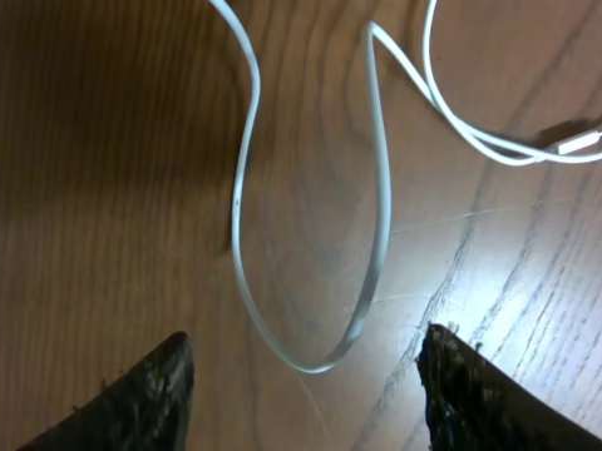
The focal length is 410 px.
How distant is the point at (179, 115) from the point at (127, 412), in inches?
Approx. 5.2 in
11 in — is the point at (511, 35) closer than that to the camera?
Yes
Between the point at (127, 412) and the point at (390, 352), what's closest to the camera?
The point at (127, 412)
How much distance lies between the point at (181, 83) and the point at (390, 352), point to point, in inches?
Approx. 5.9 in
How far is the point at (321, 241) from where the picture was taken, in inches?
Approx. 7.1 in
